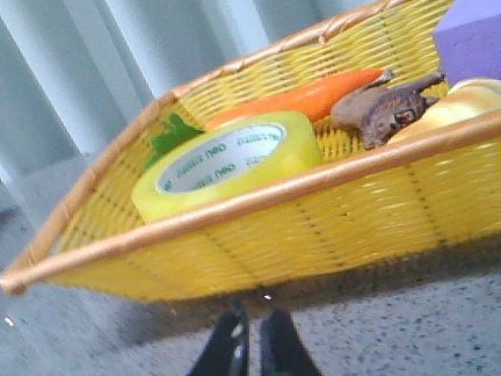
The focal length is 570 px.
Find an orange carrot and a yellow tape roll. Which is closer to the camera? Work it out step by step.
Orange carrot: at (314, 98), depth ≈ 42.1 cm
Yellow tape roll: at (237, 158), depth ≈ 36.8 cm
Compare the depths: 36.8 < 42.1
Answer: yellow tape roll
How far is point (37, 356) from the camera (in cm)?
33.5
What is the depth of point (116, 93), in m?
0.740
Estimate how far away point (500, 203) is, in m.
0.225
